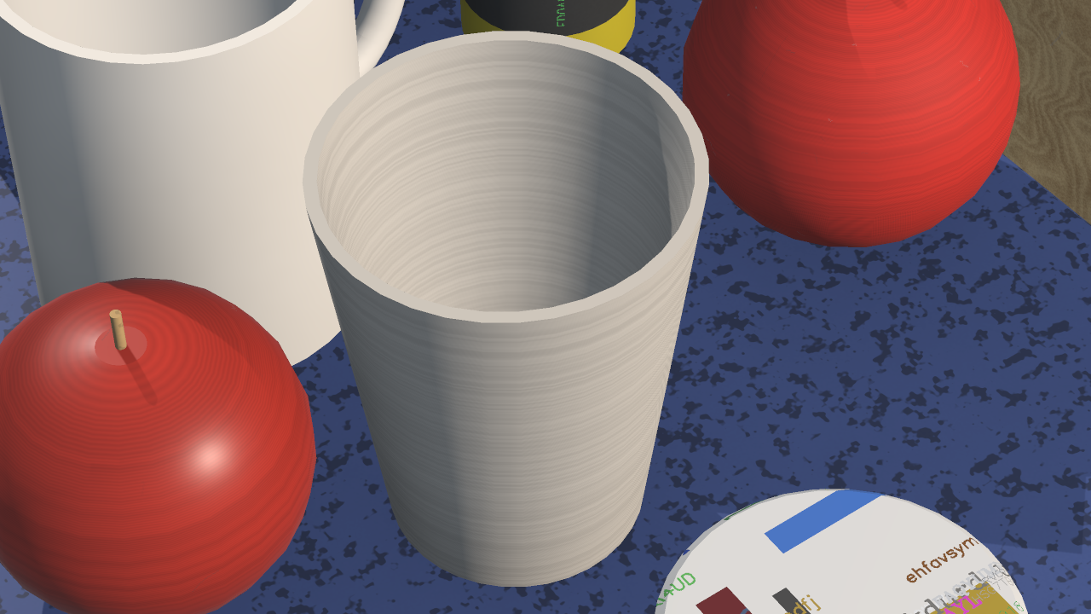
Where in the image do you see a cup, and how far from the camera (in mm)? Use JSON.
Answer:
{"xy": [515, 227], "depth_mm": 724}

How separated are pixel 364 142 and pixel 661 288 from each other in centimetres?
8.0

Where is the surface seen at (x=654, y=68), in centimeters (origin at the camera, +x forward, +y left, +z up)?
(83.4, -2.9, 6.3)

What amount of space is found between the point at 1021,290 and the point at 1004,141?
4.0cm

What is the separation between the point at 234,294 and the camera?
74.0 centimetres

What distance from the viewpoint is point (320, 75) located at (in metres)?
0.71

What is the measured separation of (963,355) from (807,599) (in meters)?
0.18

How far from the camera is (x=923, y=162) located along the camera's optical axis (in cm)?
74.4

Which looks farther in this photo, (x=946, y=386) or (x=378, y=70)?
(x=946, y=386)

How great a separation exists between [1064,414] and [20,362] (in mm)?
248

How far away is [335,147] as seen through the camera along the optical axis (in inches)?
26.62

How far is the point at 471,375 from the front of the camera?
25.66 inches

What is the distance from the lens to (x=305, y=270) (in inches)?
29.44

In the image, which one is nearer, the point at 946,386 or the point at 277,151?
the point at 277,151

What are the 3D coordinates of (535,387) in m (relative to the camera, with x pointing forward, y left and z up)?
(0.655, 0.002, -0.017)

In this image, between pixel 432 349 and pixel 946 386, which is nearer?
pixel 432 349

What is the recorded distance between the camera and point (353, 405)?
75.9cm

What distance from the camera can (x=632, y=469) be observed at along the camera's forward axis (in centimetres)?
70.5
